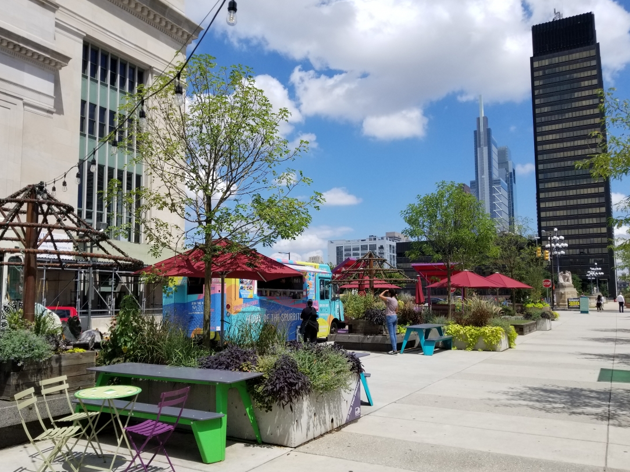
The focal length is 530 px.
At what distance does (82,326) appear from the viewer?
22270 mm

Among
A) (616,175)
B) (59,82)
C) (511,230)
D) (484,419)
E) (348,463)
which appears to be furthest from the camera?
(511,230)

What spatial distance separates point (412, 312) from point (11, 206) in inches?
589

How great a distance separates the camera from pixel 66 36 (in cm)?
2766

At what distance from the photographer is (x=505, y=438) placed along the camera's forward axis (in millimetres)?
6839

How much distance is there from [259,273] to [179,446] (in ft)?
12.0

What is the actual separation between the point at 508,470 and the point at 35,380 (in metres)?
5.78

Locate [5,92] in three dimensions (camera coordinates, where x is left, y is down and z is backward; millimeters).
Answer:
(13829, -6410, -23537)

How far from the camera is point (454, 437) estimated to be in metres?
6.88

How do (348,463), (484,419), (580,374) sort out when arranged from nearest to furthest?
1. (348,463)
2. (484,419)
3. (580,374)

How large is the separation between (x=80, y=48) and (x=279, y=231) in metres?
24.6

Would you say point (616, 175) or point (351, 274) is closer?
point (616, 175)

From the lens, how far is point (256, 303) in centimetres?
1711

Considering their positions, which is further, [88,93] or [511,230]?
[511,230]

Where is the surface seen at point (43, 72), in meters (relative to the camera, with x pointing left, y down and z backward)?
(13.09, -7.86, -25.43)

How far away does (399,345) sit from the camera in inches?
676

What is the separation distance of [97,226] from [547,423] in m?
25.0

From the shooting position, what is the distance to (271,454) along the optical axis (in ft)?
20.2

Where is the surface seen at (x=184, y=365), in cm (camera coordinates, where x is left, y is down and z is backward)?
(183, 181, -735)

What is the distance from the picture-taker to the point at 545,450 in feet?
20.7

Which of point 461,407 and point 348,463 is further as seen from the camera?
point 461,407

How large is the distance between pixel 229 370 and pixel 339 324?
15.1 meters

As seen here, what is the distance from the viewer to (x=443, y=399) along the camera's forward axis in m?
9.36
